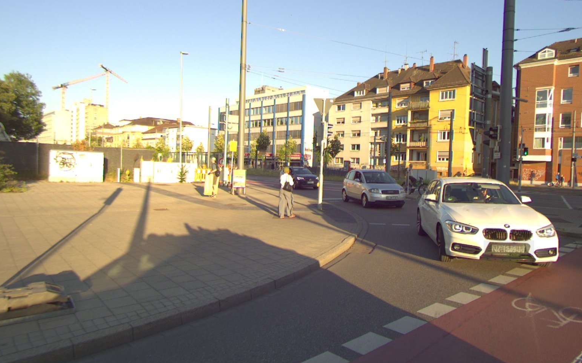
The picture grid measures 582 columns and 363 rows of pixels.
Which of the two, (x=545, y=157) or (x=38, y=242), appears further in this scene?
(x=545, y=157)

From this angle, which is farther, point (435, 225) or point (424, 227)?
point (424, 227)

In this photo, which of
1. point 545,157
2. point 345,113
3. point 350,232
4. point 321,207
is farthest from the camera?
point 345,113

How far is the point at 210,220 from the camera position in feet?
34.1

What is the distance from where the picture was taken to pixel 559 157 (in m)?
51.8

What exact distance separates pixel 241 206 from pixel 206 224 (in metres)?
4.55

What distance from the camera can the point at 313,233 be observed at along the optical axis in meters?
8.55

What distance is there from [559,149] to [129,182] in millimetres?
55337

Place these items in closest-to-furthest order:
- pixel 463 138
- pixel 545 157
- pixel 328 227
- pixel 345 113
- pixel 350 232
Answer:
pixel 350 232 < pixel 328 227 < pixel 545 157 < pixel 463 138 < pixel 345 113

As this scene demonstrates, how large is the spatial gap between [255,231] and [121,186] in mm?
13473

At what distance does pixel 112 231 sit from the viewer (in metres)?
8.17

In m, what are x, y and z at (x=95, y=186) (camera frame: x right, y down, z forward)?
(-10.10, 0.22, 19.28)

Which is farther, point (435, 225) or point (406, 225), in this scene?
point (406, 225)

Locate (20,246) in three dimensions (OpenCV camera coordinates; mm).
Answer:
(-4615, 1066, 6382)

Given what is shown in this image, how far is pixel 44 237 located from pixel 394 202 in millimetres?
11617

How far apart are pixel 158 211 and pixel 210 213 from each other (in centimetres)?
174

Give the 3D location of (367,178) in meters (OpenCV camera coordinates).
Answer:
(3.38, -0.11, 16.51)

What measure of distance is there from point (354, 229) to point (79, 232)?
6.38 m

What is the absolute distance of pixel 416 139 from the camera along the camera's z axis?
65667 mm

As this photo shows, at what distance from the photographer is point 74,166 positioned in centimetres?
2220

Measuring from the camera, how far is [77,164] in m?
22.3

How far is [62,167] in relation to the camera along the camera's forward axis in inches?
859

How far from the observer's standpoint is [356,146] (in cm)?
7735
